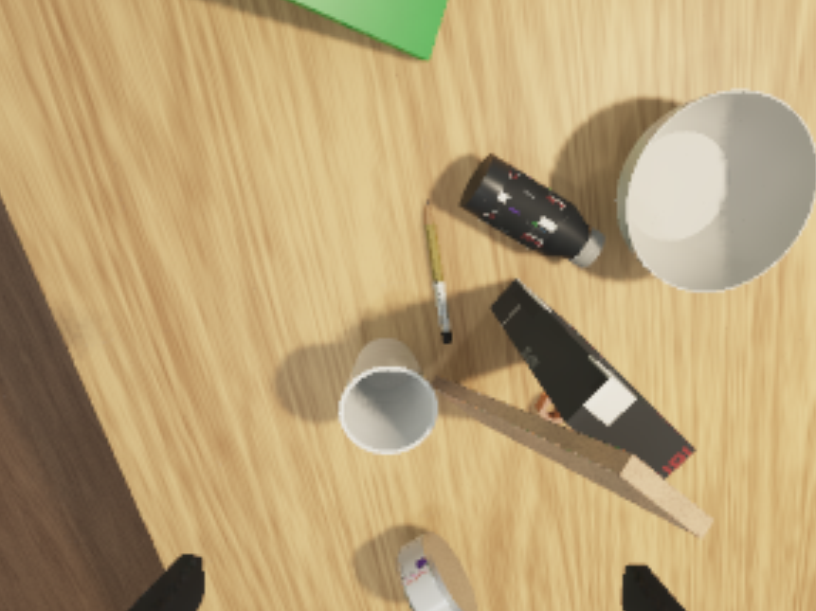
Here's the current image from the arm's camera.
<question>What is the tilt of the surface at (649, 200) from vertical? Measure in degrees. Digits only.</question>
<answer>90</answer>
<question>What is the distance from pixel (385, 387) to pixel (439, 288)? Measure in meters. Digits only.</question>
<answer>0.097</answer>
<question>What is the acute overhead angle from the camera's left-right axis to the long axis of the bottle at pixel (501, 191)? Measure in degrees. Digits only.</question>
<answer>29</answer>
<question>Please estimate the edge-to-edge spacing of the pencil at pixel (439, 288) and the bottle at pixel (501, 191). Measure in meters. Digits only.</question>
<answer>0.023</answer>
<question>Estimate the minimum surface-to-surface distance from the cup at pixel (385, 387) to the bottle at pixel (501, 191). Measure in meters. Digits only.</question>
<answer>0.114</answer>
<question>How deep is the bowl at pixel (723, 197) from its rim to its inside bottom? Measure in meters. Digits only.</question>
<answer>0.062</answer>
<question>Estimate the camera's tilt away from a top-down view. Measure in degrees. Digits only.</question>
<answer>18</answer>
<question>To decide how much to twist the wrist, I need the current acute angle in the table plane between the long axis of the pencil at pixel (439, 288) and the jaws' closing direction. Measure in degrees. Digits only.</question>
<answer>80</answer>
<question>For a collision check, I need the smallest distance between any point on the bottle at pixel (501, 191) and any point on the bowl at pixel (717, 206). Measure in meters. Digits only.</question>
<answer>0.012</answer>
